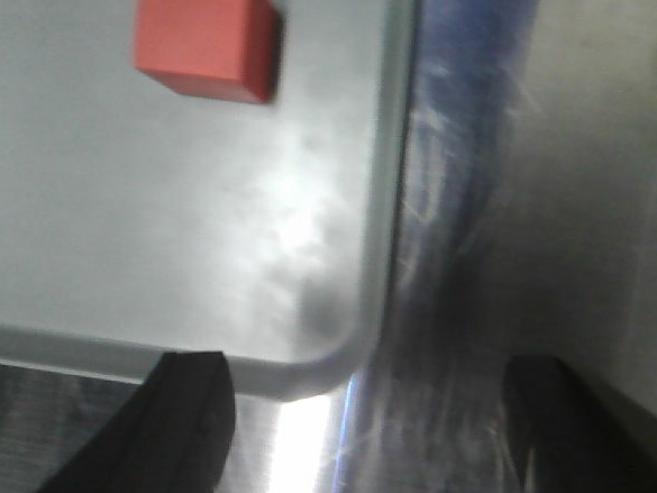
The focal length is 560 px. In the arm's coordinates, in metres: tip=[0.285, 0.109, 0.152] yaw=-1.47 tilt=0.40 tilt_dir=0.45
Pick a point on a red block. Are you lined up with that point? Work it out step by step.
Red block: pixel (206, 45)
Spot straight below the gripper: (386, 328)
Gap right in the image ≈ -0.056 m
Gap up in the image ≈ 0.093 m
Image right, in the arm's axes = (cos(yaw), sin(yaw)) = (cos(-1.47), sin(-1.47)) = (0.101, -0.995)
Image up, in the arm's axes = (-sin(yaw), cos(yaw)) = (0.995, 0.101)
Move = gap right * image right + gap up * image up = -0.056 * (0.101, -0.995) + 0.093 * (0.995, 0.101) = (0.087, 0.065) m
New position = tip + move = (0.285, 0.109) + (0.087, 0.065) = (0.372, 0.174) m
Length of the move = sqrt(0.087^2 + 0.065^2) = 0.109 m
Lined up (within 0.02 m)? 0.109 >= 0.02, so no
